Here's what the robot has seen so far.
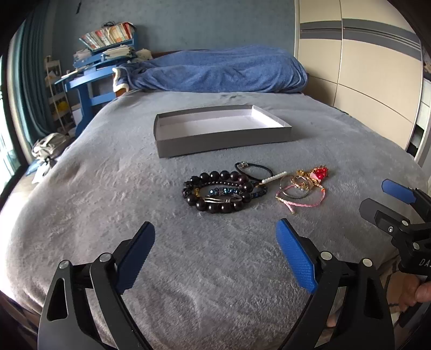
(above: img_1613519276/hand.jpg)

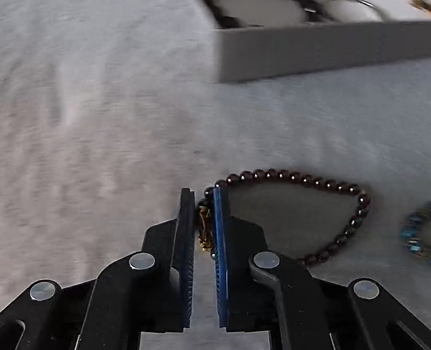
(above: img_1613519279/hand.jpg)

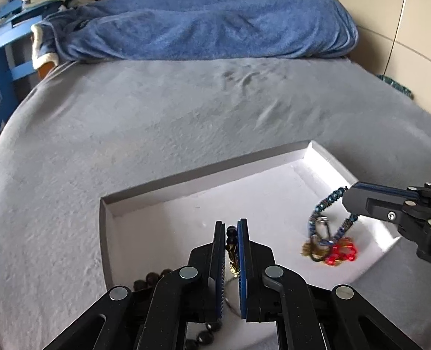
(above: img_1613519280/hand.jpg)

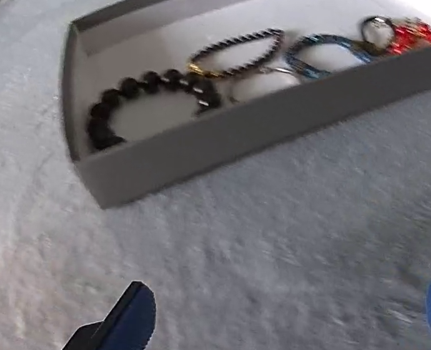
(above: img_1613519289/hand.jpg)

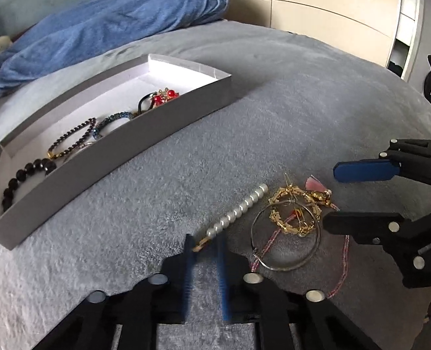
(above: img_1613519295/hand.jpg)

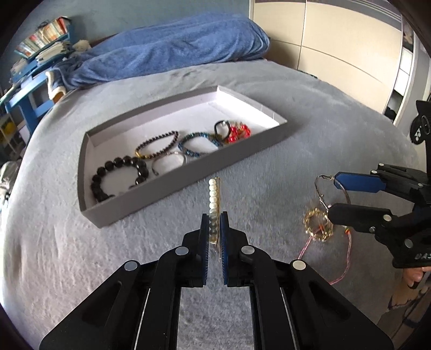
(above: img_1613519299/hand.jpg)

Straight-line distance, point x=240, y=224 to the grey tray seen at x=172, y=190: 8 cm.
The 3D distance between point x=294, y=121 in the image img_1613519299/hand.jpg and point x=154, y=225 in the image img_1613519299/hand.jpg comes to 31 cm.
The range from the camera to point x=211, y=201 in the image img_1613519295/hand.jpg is 14 cm.
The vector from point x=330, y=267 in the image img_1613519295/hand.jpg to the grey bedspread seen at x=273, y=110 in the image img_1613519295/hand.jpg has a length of 18 cm.
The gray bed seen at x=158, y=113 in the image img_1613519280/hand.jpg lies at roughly 42 cm from the camera.
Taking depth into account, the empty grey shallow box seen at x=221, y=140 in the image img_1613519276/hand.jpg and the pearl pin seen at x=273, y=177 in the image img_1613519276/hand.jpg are 12 cm apart.
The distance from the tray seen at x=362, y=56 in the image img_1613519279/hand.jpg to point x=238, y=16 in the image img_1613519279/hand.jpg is 8 cm.
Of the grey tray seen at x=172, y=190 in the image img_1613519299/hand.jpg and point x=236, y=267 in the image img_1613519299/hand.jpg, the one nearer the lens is point x=236, y=267 in the image img_1613519299/hand.jpg.
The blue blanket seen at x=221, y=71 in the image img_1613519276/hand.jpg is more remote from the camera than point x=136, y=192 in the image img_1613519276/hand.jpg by 72 cm.
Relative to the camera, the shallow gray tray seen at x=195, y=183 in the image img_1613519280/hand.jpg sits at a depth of 27 cm.
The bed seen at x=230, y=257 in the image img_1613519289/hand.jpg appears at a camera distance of 16 cm.
